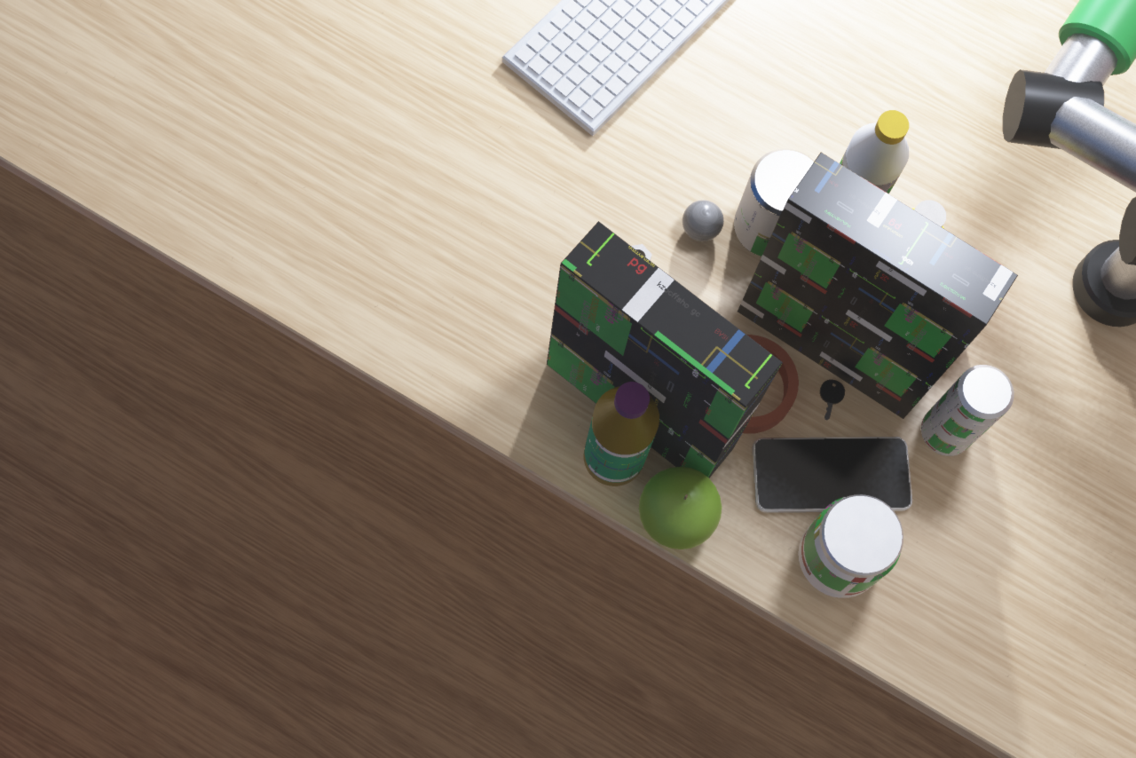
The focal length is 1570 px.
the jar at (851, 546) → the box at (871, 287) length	0.24m
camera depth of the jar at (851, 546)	1.43m
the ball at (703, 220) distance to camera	1.59m
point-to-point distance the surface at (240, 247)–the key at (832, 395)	0.62m
